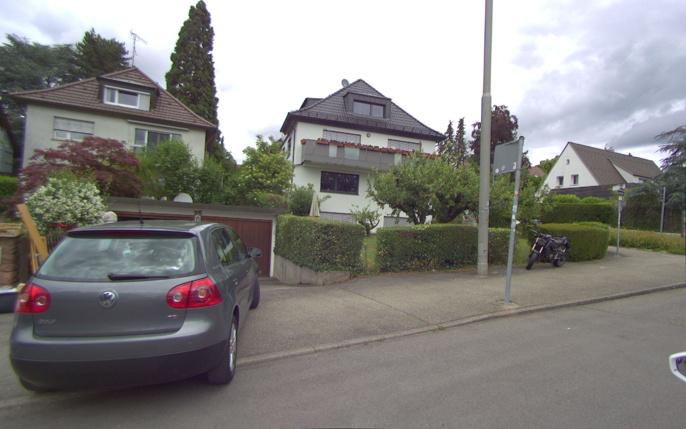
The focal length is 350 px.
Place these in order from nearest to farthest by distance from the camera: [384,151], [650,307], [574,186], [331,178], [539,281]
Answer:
[650,307] < [539,281] < [384,151] < [331,178] < [574,186]

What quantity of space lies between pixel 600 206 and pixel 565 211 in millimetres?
3306

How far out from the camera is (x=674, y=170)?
29294 millimetres

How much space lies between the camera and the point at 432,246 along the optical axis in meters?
10.0

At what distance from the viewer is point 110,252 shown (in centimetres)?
326

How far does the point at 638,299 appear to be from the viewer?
691cm

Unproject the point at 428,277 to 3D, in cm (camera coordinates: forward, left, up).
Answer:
(825, -195, -136)

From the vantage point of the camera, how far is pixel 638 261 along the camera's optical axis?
39.4 feet

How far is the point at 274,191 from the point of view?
15.3 meters

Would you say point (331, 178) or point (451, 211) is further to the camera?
point (331, 178)

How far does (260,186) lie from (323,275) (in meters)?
9.44

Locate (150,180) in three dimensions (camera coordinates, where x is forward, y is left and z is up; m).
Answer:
(16.02, 8.86, 1.62)

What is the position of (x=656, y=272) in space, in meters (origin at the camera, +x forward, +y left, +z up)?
(9.86, -8.71, -1.49)

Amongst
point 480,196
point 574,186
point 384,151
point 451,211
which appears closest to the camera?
point 480,196

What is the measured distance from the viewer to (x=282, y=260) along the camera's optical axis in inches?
459

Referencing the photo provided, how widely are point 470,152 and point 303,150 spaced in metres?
47.8

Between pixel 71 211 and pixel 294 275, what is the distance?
5.86m

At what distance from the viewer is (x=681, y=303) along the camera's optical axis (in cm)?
655

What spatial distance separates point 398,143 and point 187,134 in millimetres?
14922

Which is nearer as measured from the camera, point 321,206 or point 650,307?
point 650,307

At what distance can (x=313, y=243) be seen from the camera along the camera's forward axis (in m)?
8.80

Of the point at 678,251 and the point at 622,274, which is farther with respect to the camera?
the point at 678,251

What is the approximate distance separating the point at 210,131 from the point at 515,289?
2331 centimetres
